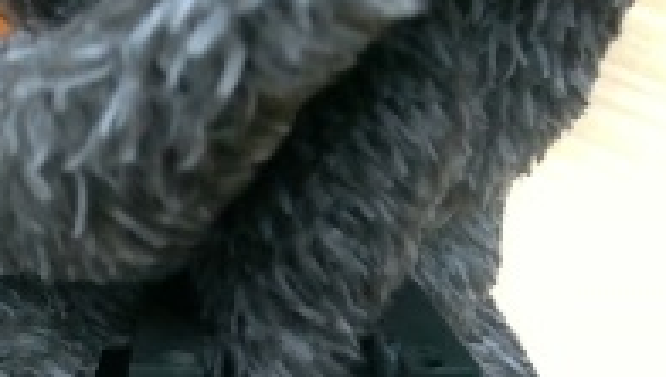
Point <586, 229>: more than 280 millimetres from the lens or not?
no
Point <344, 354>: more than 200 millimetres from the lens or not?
no
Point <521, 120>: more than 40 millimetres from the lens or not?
yes
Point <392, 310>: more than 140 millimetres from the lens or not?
no
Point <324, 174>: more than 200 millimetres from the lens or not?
no
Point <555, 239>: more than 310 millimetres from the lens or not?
no
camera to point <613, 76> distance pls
264 millimetres
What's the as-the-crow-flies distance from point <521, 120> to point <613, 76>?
184 millimetres
